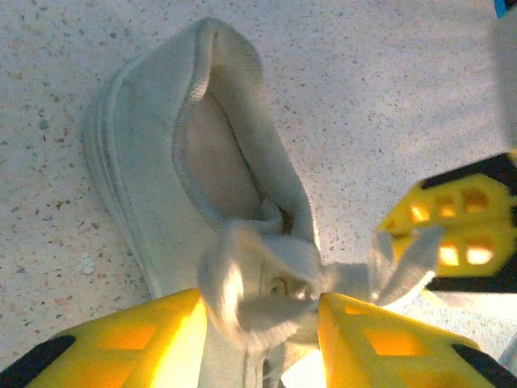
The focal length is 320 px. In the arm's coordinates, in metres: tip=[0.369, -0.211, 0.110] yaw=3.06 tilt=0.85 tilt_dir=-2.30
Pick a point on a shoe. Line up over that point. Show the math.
Shoe: at (162, 191)
Where the gripper would land: (250, 305)
Offset right in the picture ~ -0.022 m
Offset up in the picture ~ 0.037 m
Picture right, in the arm's axes = (cos(yaw), sin(yaw)) = (cos(3.06), sin(3.06)) = (-0.997, 0.082)
Picture up, in the arm's axes = (-sin(yaw), cos(yaw)) = (-0.082, -0.997)
Move = offset right * picture right + offset up * picture up = -0.022 * (-0.997, 0.082) + 0.037 * (-0.082, -0.997) = (0.019, -0.039) m
New position = tip + move = (0.369, -0.211) + (0.019, -0.039) = (0.388, -0.250) m
Distance to move = sqrt(0.019**2 + (-0.039)**2) = 0.043 m
Lined up before the move (within 0.02 m)? 0.043 >= 0.02, so no
